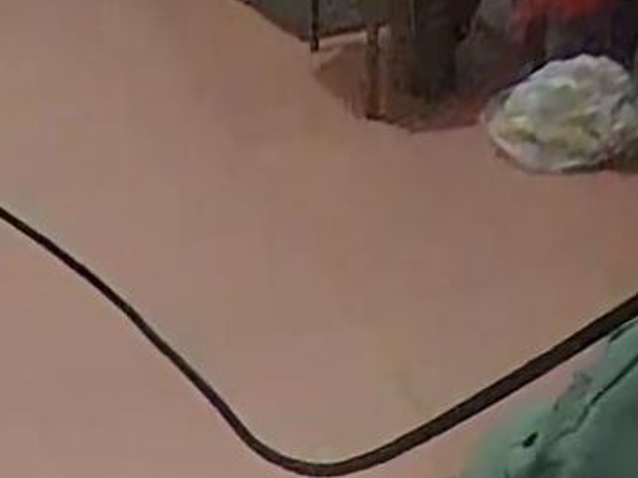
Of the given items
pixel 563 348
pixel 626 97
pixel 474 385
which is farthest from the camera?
pixel 474 385

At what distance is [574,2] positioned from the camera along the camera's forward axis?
5.796ft

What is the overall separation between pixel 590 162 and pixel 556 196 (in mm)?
81

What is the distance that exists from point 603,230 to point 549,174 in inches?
6.43

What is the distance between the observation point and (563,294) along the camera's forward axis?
6.053ft

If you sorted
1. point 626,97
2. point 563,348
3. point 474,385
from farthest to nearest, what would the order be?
point 474,385 → point 626,97 → point 563,348

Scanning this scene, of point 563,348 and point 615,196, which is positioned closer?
point 563,348

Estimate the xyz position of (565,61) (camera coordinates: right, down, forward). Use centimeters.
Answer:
(41.9, -30.2, 176.8)

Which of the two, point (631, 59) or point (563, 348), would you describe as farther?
point (631, 59)

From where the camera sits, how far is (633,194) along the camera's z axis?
71.92 inches

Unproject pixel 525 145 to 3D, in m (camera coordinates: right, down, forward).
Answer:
(0.341, -0.154, 1.710)

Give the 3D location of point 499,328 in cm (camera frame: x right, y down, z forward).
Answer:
(33.6, 16.8, 193.1)

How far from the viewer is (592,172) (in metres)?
1.766

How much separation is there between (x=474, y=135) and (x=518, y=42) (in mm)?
175

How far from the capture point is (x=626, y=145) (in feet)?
5.839

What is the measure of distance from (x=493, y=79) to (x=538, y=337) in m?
0.503

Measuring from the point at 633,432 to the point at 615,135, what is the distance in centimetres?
156.4

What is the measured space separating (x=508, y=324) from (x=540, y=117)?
1.304 feet

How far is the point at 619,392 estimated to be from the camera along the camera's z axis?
11.01 inches

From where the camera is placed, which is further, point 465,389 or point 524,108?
point 465,389

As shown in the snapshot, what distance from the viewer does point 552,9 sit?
177.0 centimetres

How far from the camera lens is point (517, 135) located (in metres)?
1.714

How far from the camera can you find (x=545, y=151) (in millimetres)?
1728
